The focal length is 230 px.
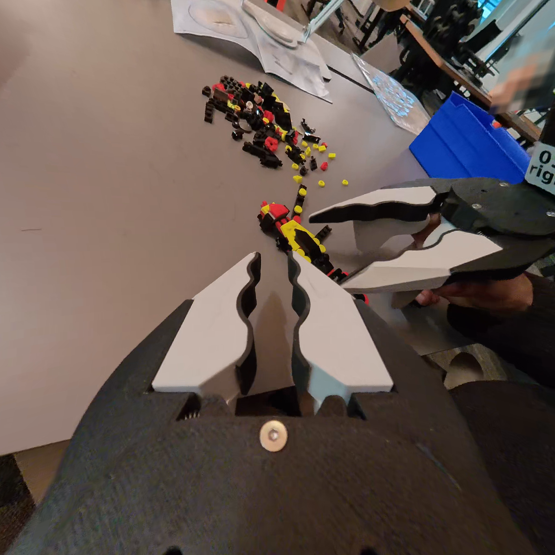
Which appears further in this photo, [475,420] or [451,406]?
[475,420]

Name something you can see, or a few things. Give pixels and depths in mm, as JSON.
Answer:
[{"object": "open booklet", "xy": [255, 45], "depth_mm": 353}, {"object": "blue bin", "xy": [468, 149], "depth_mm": 403}, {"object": "model", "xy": [293, 229], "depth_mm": 200}, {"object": "plastic bag", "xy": [390, 92], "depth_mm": 628}]

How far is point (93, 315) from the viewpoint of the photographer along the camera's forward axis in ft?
0.42

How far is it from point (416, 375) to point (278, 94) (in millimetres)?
411

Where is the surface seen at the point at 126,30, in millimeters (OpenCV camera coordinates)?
(-165, -270, 255)

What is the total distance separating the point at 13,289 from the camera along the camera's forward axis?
0.12m

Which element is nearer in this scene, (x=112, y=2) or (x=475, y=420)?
(x=475, y=420)

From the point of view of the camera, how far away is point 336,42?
131.32 inches

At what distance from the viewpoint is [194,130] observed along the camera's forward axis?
23.2 centimetres

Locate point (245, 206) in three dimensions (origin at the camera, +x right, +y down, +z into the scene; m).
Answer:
(-0.030, -0.066, 0.216)

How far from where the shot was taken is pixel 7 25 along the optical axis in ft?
0.62

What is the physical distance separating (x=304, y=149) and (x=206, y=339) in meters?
0.31

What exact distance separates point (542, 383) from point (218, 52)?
1.818 ft

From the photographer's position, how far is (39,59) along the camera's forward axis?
0.19 metres

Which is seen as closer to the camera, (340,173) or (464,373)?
(464,373)

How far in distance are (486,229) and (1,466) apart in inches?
30.83

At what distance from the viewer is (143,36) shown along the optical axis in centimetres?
26.4

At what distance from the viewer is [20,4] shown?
0.20m
